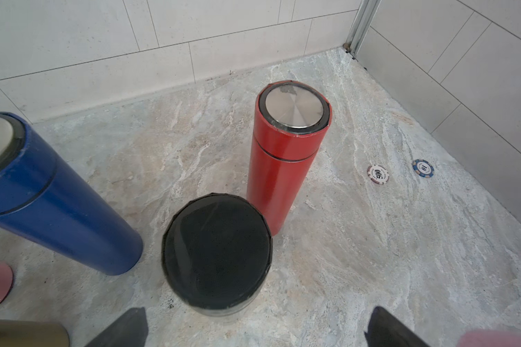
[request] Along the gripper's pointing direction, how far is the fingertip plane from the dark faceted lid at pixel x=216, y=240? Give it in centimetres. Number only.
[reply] 4.1
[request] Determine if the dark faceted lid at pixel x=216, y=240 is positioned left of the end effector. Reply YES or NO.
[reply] YES.
